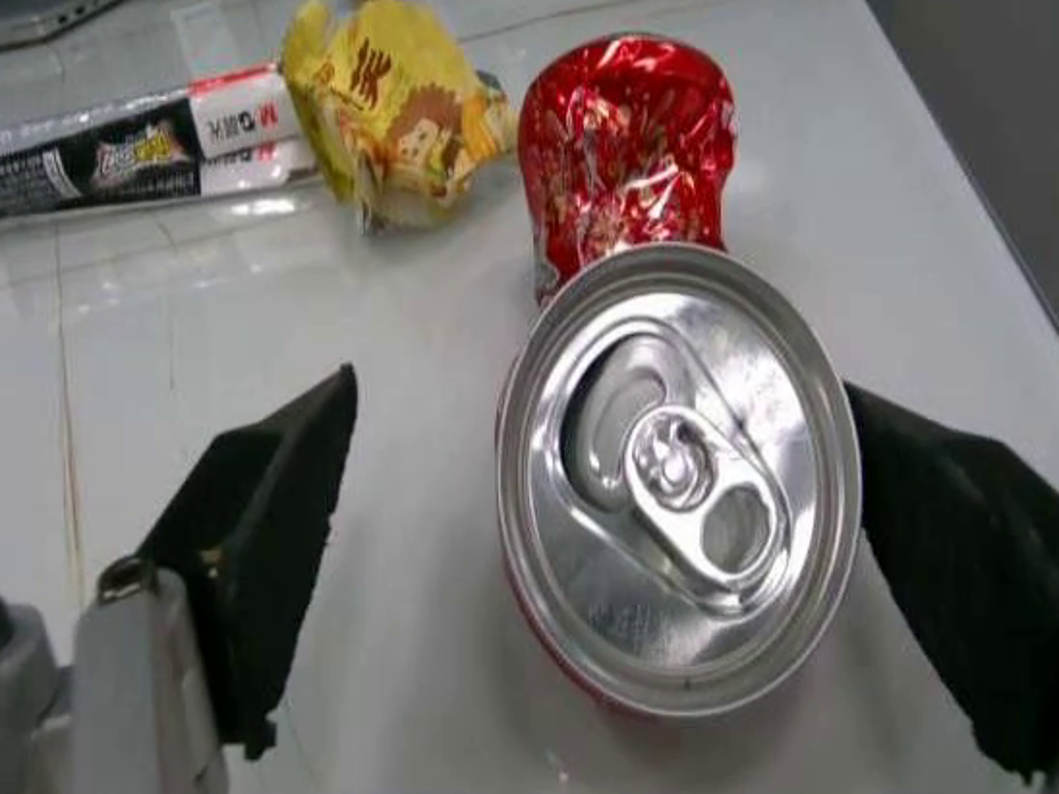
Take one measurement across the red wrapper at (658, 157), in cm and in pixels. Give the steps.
True size ~ 5.4 cm
Endpoints: (522, 175), (735, 147)
Size in the image = sqrt((735 - 522)**2 + (175 - 147)**2) = 215 px
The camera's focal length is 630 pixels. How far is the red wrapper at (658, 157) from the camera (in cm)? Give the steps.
Distance from the camera = focal length * true size / size in the image = 630 * 5.4 / 215 = 15.8 cm
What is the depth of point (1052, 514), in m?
0.08
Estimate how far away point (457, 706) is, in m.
0.11
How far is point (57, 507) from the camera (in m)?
0.17
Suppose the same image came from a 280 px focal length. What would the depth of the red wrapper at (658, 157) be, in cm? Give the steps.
Distance from the camera = focal length * true size / size in the image = 280 * 5.4 / 215 = 7.0 cm
